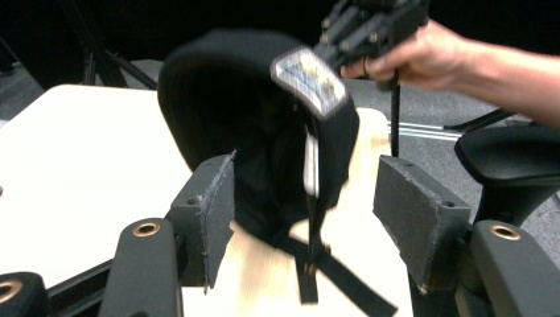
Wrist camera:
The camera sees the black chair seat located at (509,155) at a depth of 377mm.
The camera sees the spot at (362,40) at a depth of 230mm.
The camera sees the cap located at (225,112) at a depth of 242mm.
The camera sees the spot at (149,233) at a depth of 66mm.
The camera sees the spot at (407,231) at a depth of 79mm.
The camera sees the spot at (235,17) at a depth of 1191mm.
